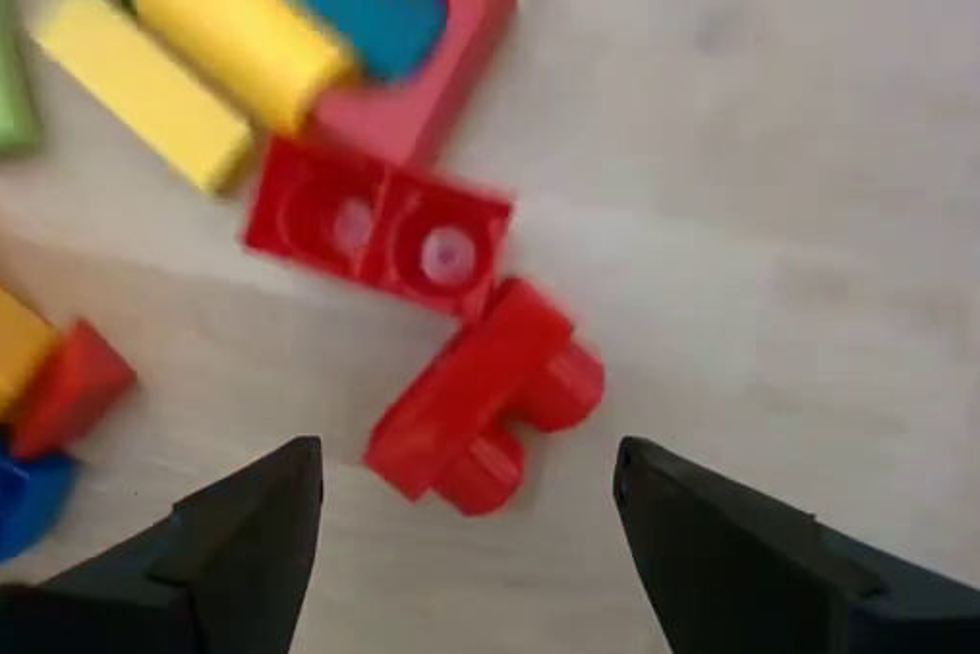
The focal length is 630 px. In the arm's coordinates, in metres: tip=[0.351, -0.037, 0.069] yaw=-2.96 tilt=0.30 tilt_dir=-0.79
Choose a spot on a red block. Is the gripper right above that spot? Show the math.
Red block: at (513, 370)
Going straight down, the gripper lands at: (494, 396)
Gap right in the picture ≈ 0.005 m
Gap up in the picture ≈ 0.007 m
Picture right, in the arm's axes = (cos(yaw), sin(yaw)) = (cos(-2.96), sin(-2.96)) = (-0.984, -0.181)
Picture up, in the arm's axes = (-sin(yaw), cos(yaw)) = (0.181, -0.984)
Move = gap right · picture right + gap up · picture up = 0.005 · (-0.984, -0.181) + 0.007 · (0.181, -0.984) = (-0.004, -0.008) m
Target = tip + move = (0.351, -0.037) + (-0.004, -0.008) = (0.347, -0.045) m
Length of the move = √((-0.004)² + (-0.008)²) = 0.009 m
Lined up (within 0.02 m)? 0.009 < 0.02, so yes
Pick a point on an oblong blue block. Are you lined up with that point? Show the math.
Oblong blue block: at (391, 29)
Going straight down, the gripper lands at: (494, 396)
Gap right in the picture ≈ -0.029 m
Gap up in the picture ≈ 0.098 m
Picture right, in the arm's axes = (cos(yaw), sin(yaw)) = (cos(-2.96), sin(-2.96)) = (-0.984, -0.181)
Picture up, in the arm's axes = (-sin(yaw), cos(yaw)) = (0.181, -0.984)
Move = gap right · picture right + gap up · picture up = -0.029 · (-0.984, -0.181) + 0.098 · (0.181, -0.984) = (0.046, -0.091) m
Target = tip + move = (0.351, -0.037) + (0.046, -0.091) = (0.397, -0.128) m
Length of the move = √(0.046² + (-0.091)²) = 0.102 m
Lined up (within 0.02 m)? 0.102 ≥ 0.02, so no
